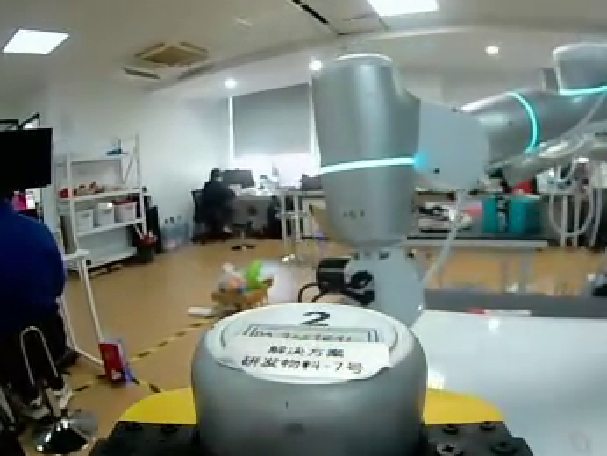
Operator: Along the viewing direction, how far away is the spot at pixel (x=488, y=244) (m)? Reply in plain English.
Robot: The distance from the camera to the spot at pixel (x=488, y=244) is 1.474 m.
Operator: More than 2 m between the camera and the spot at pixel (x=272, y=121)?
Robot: yes
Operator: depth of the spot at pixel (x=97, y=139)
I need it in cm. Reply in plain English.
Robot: The spot at pixel (x=97, y=139) lies at roughly 431.8 cm from the camera.
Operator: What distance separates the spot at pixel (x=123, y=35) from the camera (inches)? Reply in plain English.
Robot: Relative to the camera, the spot at pixel (x=123, y=35) sits at a depth of 121.3 in.
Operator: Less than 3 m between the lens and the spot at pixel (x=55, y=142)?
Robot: no
